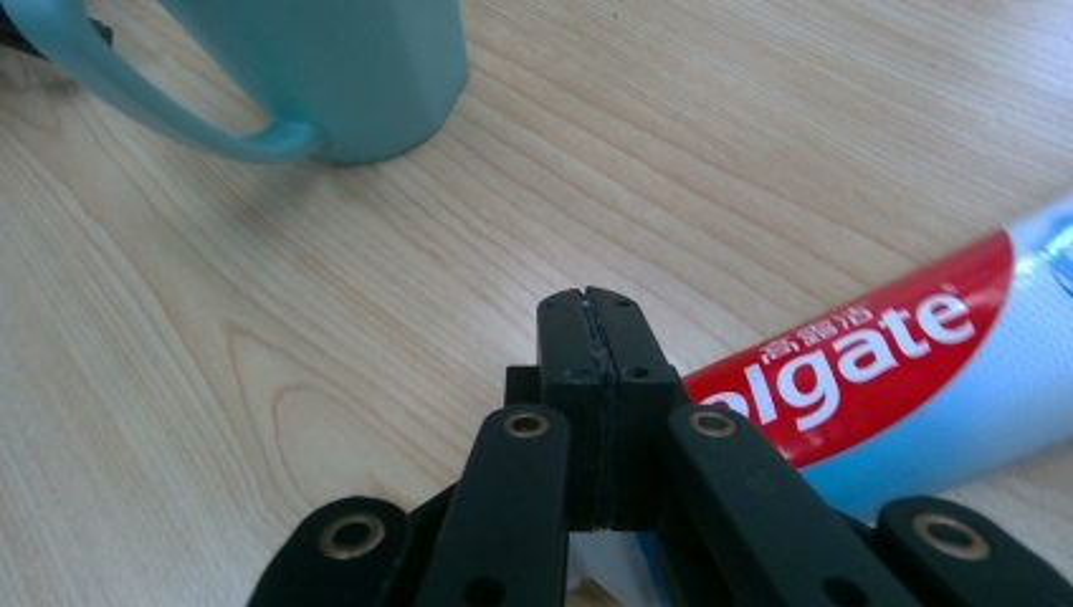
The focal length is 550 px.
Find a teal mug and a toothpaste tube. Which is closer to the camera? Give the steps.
Teal mug: pixel (353, 67), depth ~ 15.1 cm
Toothpaste tube: pixel (907, 393), depth ~ 9.9 cm
Compare the depths: 9.9 < 15.1
Closer to the camera: toothpaste tube
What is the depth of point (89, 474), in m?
0.149
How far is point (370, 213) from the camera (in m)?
0.177
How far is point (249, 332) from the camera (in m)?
0.162
